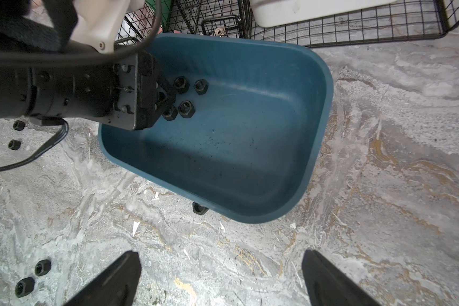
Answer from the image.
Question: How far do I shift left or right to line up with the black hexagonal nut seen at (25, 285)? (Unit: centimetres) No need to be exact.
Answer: 30 centimeters to the left

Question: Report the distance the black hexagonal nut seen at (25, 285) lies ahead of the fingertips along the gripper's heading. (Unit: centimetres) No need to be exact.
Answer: 9 centimeters

